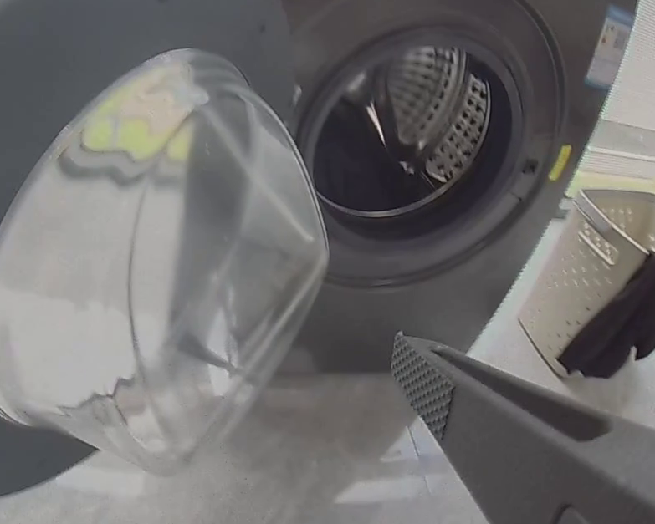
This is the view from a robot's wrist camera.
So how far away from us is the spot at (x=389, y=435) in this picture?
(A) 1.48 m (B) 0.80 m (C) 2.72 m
B
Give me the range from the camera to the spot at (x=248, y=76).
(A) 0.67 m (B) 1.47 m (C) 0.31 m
C
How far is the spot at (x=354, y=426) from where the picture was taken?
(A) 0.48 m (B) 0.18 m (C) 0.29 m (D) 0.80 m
D
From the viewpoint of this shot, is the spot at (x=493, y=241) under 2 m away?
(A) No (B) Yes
B
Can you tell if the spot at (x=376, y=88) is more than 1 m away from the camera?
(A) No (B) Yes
A
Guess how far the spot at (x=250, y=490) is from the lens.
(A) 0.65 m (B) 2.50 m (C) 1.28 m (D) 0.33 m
A
